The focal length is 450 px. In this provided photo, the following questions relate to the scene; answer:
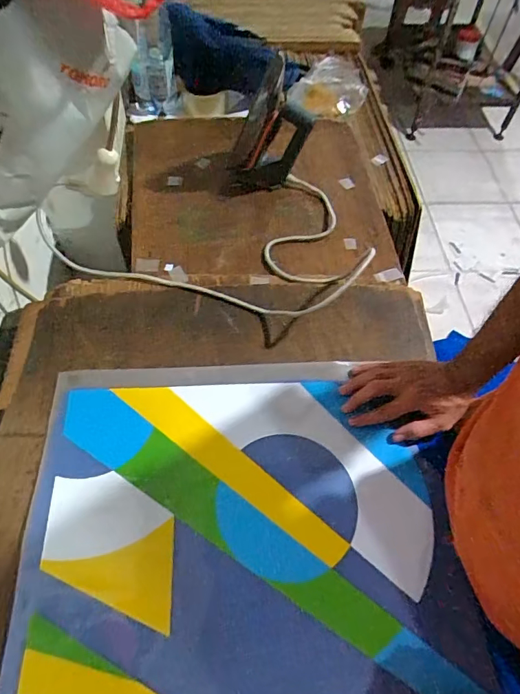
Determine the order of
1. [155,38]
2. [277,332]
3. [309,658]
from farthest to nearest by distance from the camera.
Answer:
1. [155,38]
2. [277,332]
3. [309,658]

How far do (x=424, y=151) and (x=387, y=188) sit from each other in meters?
1.643

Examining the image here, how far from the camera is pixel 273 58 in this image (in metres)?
1.130

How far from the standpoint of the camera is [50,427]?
0.587 metres

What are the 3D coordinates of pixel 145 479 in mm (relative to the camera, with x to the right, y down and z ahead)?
(-141, 163, 556)

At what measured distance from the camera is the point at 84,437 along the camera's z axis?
58.0 centimetres

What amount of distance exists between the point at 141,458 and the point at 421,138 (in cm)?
237.9

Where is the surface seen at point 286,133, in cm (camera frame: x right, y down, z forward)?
(4.6, -37.0, 78.5)

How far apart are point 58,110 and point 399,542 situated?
579mm

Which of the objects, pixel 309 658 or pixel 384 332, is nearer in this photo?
pixel 309 658

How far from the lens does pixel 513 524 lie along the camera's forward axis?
342 mm

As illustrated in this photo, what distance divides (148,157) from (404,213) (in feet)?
1.657

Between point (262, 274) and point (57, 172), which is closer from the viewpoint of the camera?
point (57, 172)

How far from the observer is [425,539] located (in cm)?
53.0

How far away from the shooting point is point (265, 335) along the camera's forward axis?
683 mm

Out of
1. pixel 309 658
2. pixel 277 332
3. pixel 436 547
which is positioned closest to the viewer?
pixel 309 658

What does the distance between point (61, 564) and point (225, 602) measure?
0.188 metres

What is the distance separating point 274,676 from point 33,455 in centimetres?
37.4

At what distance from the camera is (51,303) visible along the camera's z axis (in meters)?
0.688

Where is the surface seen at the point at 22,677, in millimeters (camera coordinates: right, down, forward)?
(-237, 329, 451)

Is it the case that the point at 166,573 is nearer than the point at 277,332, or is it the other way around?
the point at 166,573

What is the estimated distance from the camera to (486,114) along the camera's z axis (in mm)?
2341

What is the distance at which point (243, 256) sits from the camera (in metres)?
0.757
